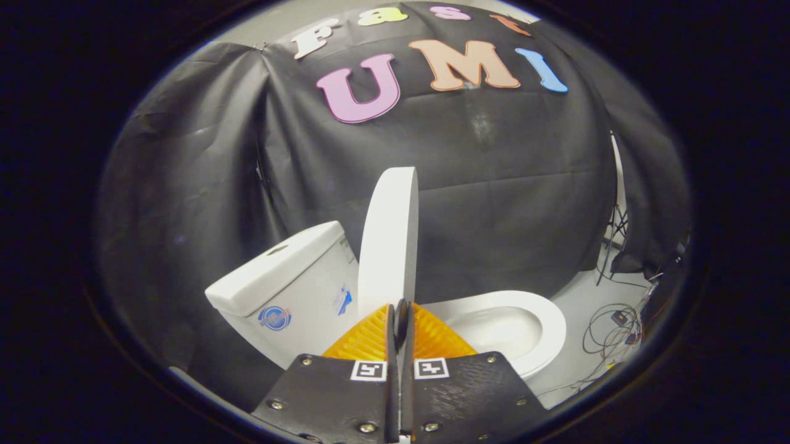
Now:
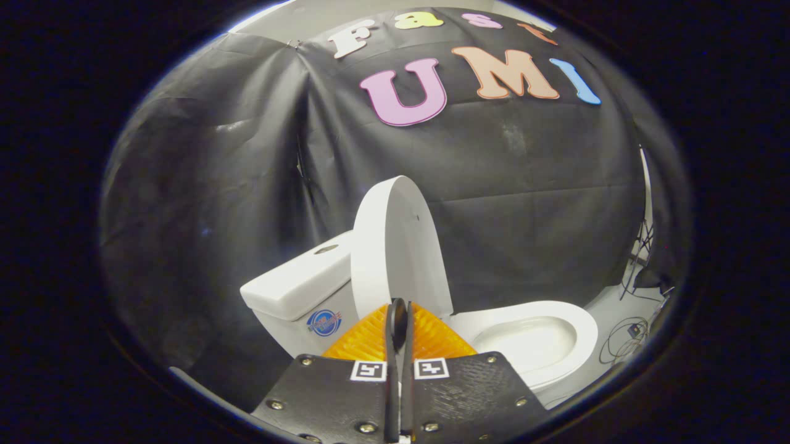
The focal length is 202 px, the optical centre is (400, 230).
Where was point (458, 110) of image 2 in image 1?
[412, 104]
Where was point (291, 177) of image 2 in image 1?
[249, 181]
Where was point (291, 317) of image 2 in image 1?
[243, 314]
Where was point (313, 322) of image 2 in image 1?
[264, 318]
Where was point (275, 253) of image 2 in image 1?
[237, 256]
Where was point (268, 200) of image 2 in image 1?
[230, 205]
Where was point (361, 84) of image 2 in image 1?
[318, 83]
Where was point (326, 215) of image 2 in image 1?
[286, 216]
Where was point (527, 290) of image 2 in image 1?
[492, 278]
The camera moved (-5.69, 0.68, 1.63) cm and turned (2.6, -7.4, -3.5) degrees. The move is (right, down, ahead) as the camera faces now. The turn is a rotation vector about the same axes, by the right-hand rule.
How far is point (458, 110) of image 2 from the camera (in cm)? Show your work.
In image 1: (412, 104)
Lens distortion: too large to triangulate
Estimated depth ≈ 56.1 cm
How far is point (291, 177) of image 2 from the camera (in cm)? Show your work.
In image 1: (249, 181)
Lens distortion: too large to triangulate
Estimated depth ≈ 53.0 cm
